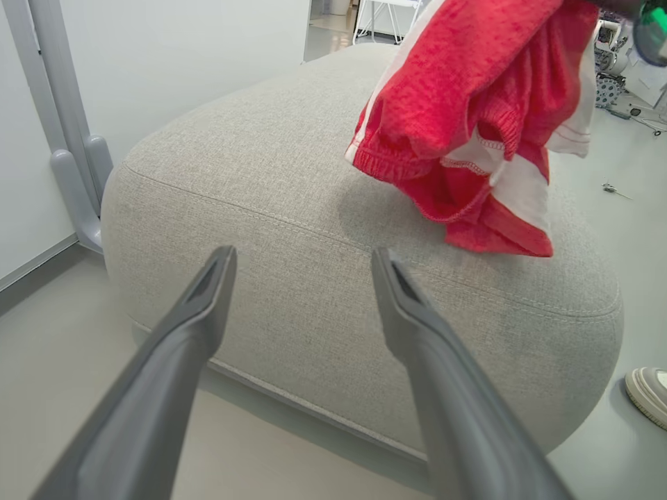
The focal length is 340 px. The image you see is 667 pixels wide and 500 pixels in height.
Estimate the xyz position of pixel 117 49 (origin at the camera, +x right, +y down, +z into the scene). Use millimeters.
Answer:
(-361, -338, 512)

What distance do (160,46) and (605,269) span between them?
29.37 inches

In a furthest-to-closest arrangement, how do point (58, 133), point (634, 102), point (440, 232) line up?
1. point (634, 102)
2. point (58, 133)
3. point (440, 232)

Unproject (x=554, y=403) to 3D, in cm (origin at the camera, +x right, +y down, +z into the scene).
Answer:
(17.4, 12.1, 28.5)

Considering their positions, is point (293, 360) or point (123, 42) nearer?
point (293, 360)

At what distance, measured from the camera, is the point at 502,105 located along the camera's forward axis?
0.668ft

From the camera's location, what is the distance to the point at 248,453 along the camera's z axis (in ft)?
1.352

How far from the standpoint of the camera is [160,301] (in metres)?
0.359

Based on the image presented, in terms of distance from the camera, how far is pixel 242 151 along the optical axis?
34.1cm

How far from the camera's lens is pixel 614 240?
103.3 centimetres

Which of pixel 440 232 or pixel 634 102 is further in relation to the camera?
pixel 634 102

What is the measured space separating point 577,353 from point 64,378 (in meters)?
0.577

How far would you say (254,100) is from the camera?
0.413 metres

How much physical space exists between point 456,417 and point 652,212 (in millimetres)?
1622

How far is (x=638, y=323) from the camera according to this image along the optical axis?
75.5cm

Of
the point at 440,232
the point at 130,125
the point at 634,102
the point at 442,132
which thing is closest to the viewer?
the point at 442,132

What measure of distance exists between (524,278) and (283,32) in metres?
1.052

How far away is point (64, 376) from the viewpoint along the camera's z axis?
42.3 cm

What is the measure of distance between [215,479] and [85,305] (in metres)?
0.346

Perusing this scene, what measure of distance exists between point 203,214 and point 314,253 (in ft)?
0.368

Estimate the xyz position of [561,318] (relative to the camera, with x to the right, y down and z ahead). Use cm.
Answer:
(16.9, 5.1, 27.1)

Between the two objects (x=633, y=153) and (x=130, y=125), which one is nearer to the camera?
(x=130, y=125)

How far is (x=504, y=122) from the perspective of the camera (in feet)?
0.670
